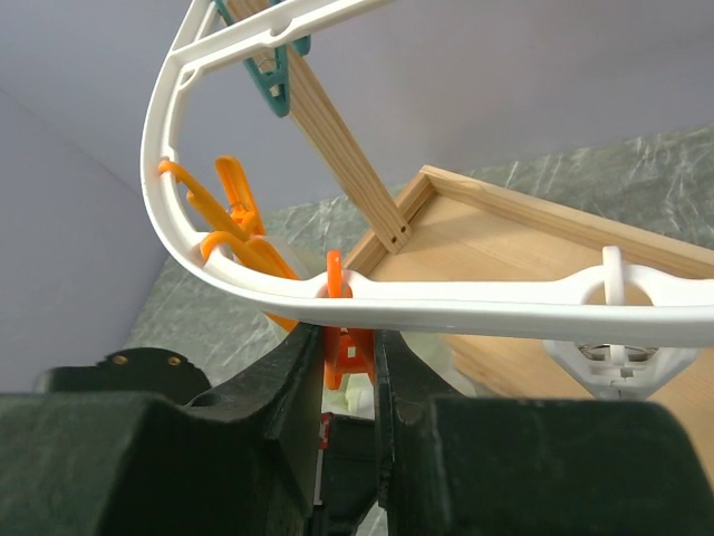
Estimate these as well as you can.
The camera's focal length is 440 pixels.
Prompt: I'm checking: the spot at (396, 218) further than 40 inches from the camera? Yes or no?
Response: No

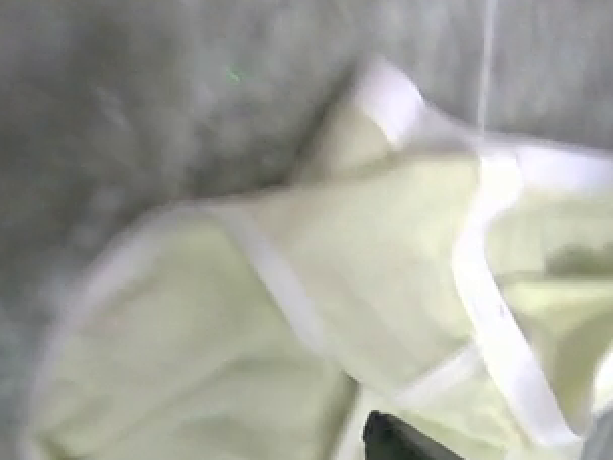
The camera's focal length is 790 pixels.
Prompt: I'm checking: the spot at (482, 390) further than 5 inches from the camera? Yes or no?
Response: Yes

